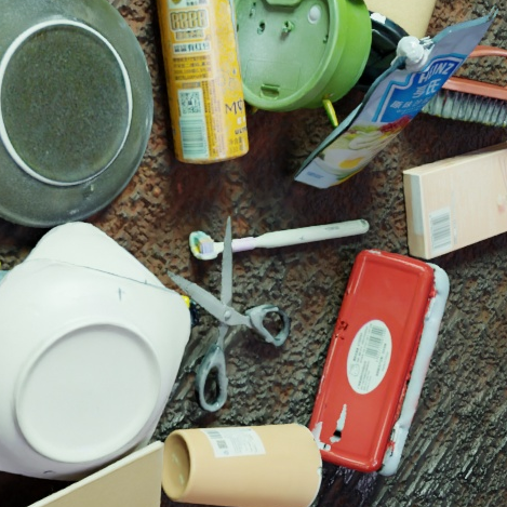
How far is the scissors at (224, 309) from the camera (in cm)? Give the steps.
Opposite edges: (230, 219), (208, 412)
Physical span parallel to the image plane ≈ 16.0 cm
Span in the image = sqrt((230 - 208)^2 + (412 - 219)^2) = 194 px
Focal length ≈ 990 px
Distance from the camera = focal length * physical span / span in the image = 990 * 16.0 / 194 = 81.6 cm
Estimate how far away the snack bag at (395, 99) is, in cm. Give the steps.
Opposite edges: (460, 23), (315, 187)
Physical span parallel to the image plane ≈ 17.5 cm
Span in the image = sqrt((460 - 315)^2 + (187 - 23)^2) = 219 px
Distance from the camera = focal length * physical span / span in the image = 990 * 17.5 / 219 = 79.1 cm
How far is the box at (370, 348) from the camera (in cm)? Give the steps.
Opposite edges: (408, 256), (346, 468)
Physical span parallel to the image plane ≈ 20.6 cm
Span in the image = sqrt((408 - 346)^2 + (468 - 256)^2) = 221 px
Distance from the camera = focal length * physical span / span in the image = 990 * 20.6 / 221 = 92.3 cm
